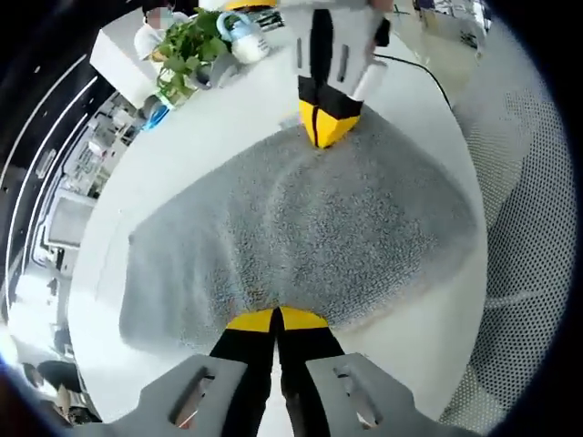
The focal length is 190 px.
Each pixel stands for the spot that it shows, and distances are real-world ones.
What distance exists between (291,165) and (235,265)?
93mm

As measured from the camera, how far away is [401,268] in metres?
0.097

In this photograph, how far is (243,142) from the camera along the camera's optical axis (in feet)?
0.743

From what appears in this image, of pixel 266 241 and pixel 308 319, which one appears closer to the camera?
pixel 308 319

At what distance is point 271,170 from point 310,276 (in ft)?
0.318

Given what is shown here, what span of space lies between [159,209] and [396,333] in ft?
0.981

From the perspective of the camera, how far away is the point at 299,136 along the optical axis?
0.583ft

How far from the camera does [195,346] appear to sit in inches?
4.86

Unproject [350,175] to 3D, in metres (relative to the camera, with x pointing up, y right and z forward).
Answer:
(0.035, 0.049, 0.136)

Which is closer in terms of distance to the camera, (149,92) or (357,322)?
(357,322)

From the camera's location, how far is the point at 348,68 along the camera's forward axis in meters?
0.085

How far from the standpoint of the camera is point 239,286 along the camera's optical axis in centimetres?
12.8

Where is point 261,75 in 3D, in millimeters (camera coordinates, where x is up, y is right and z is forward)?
(331, -51, 342)

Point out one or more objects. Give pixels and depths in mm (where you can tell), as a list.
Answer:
- green plant (186,45)
- black cable (432,71)
- round white table (209,137): 277 mm
- gray towel (301,228): 132 mm

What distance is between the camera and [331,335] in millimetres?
74

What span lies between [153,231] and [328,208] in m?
0.219

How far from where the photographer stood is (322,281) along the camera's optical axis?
0.112 meters

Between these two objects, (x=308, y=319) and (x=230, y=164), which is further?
(x=230, y=164)
